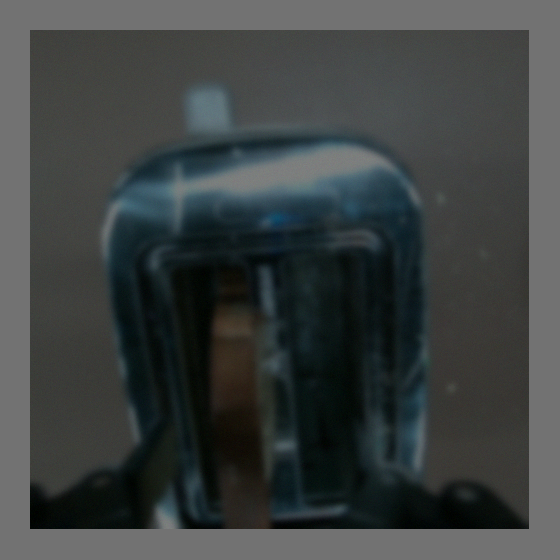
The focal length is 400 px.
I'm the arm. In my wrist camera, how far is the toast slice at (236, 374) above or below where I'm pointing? 2.8 centimeters up
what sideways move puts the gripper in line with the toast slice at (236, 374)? 0.7 centimeters to the left
